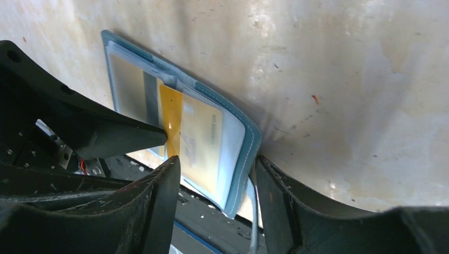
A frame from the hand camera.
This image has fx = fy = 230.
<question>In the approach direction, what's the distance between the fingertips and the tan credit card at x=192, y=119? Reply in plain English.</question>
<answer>Around 28 mm to go.</answer>
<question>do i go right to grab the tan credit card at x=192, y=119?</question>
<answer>no</answer>
